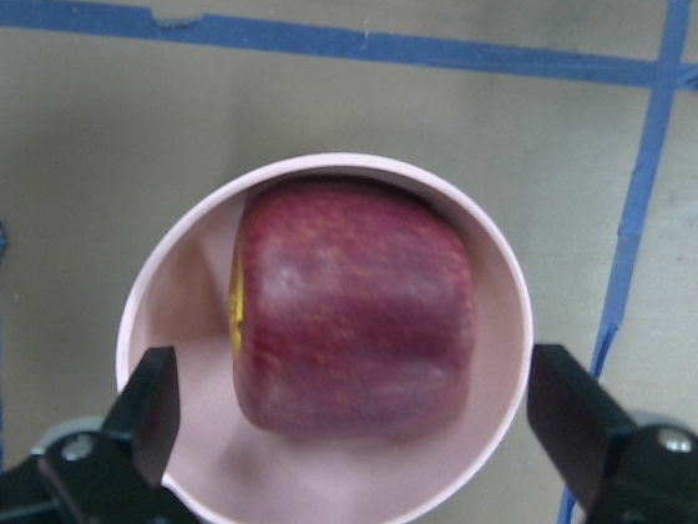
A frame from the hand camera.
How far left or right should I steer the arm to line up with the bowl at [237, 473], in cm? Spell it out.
Four centimetres to the left
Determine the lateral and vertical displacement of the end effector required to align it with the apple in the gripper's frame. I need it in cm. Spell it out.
Zero centimetres to the right and one centimetre up
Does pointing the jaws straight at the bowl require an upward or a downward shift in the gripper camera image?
Down
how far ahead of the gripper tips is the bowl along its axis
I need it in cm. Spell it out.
Three centimetres
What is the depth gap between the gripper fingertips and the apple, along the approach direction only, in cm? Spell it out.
One centimetre
